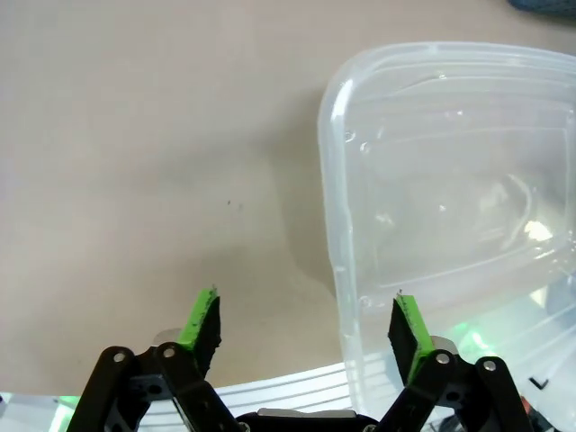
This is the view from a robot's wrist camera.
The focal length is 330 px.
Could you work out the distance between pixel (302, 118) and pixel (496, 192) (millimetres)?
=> 178 mm or so.
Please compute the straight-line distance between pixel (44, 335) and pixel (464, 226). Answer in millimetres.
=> It's about 386 mm.
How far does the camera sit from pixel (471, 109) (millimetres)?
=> Close to 222 mm.
